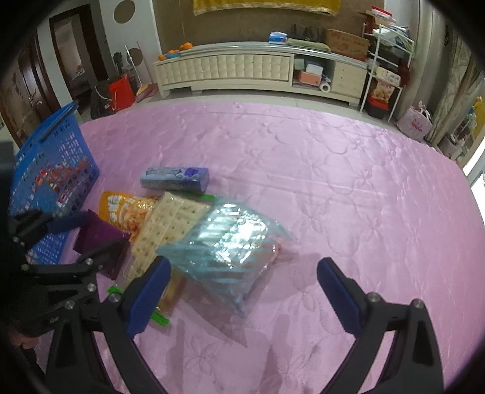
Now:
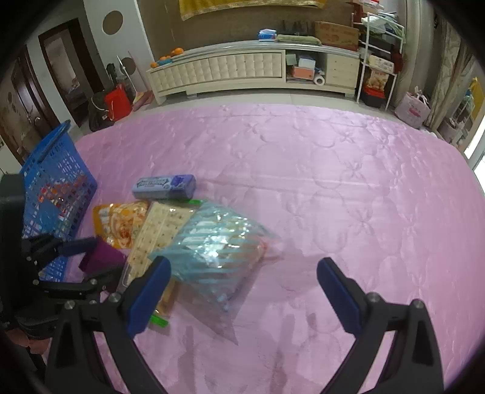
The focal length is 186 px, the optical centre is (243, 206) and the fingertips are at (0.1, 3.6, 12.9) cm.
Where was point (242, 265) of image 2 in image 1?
[259, 265]
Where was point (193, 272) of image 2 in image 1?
[208, 270]
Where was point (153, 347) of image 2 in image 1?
[155, 347]
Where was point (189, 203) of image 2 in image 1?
[203, 197]
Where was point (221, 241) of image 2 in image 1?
[241, 240]
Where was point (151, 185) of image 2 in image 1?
[162, 174]
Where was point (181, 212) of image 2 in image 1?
[195, 206]
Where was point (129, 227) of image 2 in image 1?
[140, 221]
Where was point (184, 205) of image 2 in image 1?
[198, 200]
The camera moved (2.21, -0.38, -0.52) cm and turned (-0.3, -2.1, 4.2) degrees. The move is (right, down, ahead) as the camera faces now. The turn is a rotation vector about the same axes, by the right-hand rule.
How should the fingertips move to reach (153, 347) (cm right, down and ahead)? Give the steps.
Match in image 1: (155, 347)
Lens distortion: too large to triangulate
Depth by eye ≈ 11.9 cm
Right of the camera ≈ -8.3 cm
Down from the camera ≈ 13.0 cm
Offset = (right, down, depth) − fingertips = (-8.3, 13.0, 11.9) − (0.1, 3.6, 12.9) = (-8.4, 9.4, -1.0) cm
Is that point where the fingertips would close? no
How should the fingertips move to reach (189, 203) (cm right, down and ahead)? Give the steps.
Match in image 1: (203, 197)
Lens distortion: small
With the camera's turn undone = (203, 197) rotated by (0.3, 2.1, -4.2) degrees = (209, 199)
Parallax in x = 209 − 189 = 20 px
Pixels from centre = 209 − 243 = -34 px
Depth = (focal length × move right − pixels from centre × move ahead) ÷ parallax = (186 × 2.21 − (-34) × (-0.52)) ÷ 20 = (411.06 − 17.68) ÷ 20 = 393.38 ÷ 20 = 19.7 cm
Right of the camera ≈ -5.9 cm
Down from the camera ≈ -0.3 cm
Offset = (right, down, depth) − fingertips = (-5.9, -0.3, 19.7) − (0.1, 3.6, 12.9) = (-6.0, -3.9, 6.8) cm
Is that point where the fingertips would close? no
